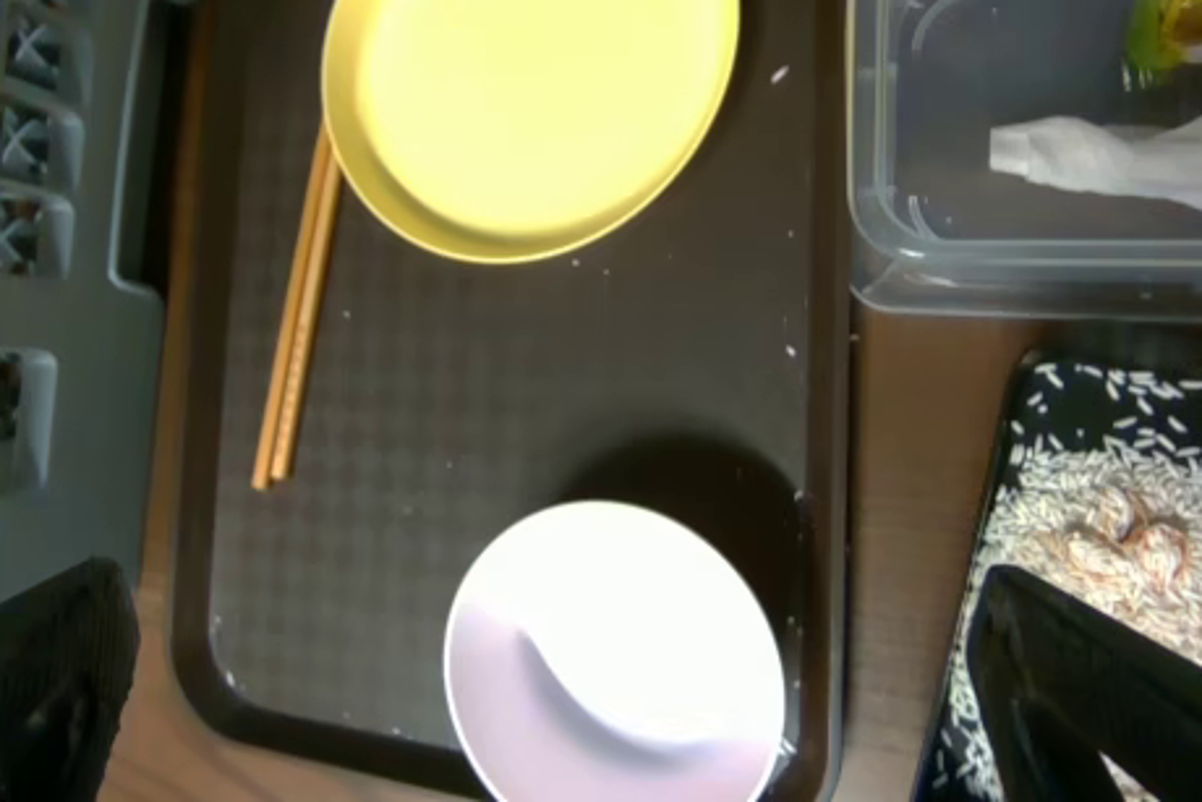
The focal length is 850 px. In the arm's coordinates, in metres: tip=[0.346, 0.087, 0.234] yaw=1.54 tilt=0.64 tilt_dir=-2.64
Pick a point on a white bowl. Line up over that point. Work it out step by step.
White bowl: pixel (615, 685)
Where the gripper would land: (772, 492)
Offset right in the image ≈ -0.059 m
Offset up in the image ≈ -0.074 m
Image right, in the arm's axes = (cos(yaw), sin(yaw)) = (cos(1.54), sin(1.54)) = (0.031, 1.000)
Image up, in the arm's axes = (-sin(yaw), cos(yaw)) = (-1.000, 0.031)
Move = offset right × image right + offset up × image up = -0.059 × (0.031, 1.000) + (-0.074) × (-1.000, 0.031) = (0.072, -0.061) m
New position = tip + move = (0.346, 0.087) + (0.072, -0.061) = (0.418, 0.026) m
Length of the move = √(0.072² + (-0.061)²) = 0.094 m
Lined up already (within 0.02 m)? 0.094 ≥ 0.02, so no
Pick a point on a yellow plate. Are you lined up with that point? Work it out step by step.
Yellow plate: pixel (534, 27)
Where the gripper would land: (772, 492)
Offset right in the image ≈ -0.094 m
Offset up in the image ≈ 0.194 m
Image right, in the arm's axes = (cos(yaw), sin(yaw)) = (cos(1.54), sin(1.54)) = (0.031, 1.000)
Image up, in the arm's axes = (-sin(yaw), cos(yaw)) = (-1.000, 0.031)
Move = offset right × image right + offset up × image up = -0.094 × (0.031, 1.000) + 0.194 × (-1.000, 0.031) = (-0.197, -0.088) m
New position = tip + move = (0.346, 0.087) + (-0.197, -0.088) = (0.149, -0.001) m
Length of the move = √((-0.197)² + (-0.088)²) = 0.216 m
Lined up (within 0.02 m)? 0.216 ≥ 0.02, so no
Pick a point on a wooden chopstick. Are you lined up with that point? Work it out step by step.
Wooden chopstick: pixel (278, 434)
Where the gripper would land: (772, 492)
Offset right in the image ≈ -0.221 m
Offset up in the image ≈ 0.018 m
Image right, in the arm's axes = (cos(yaw), sin(yaw)) = (cos(1.54), sin(1.54)) = (0.031, 1.000)
Image up, in the arm's axes = (-sin(yaw), cos(yaw)) = (-1.000, 0.031)
Move = offset right × image right + offset up × image up = -0.221 × (0.031, 1.000) + 0.018 × (-1.000, 0.031) = (-0.025, -0.220) m
New position = tip + move = (0.346, 0.087) + (-0.025, -0.220) = (0.321, -0.133) m
Length of the move = √((-0.025)² + (-0.220)²) = 0.221 m
Lined up (within 0.02 m)? 0.221 ≥ 0.02, so no
